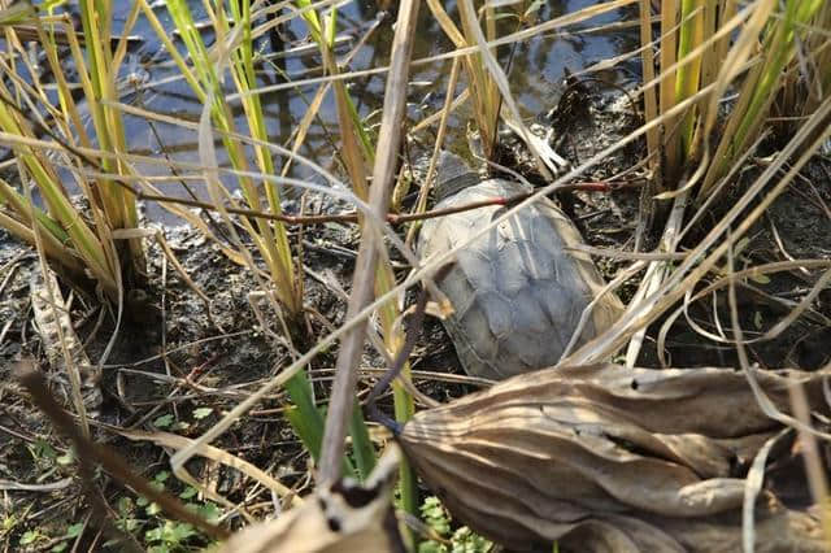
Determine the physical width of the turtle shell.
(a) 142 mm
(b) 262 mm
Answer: a
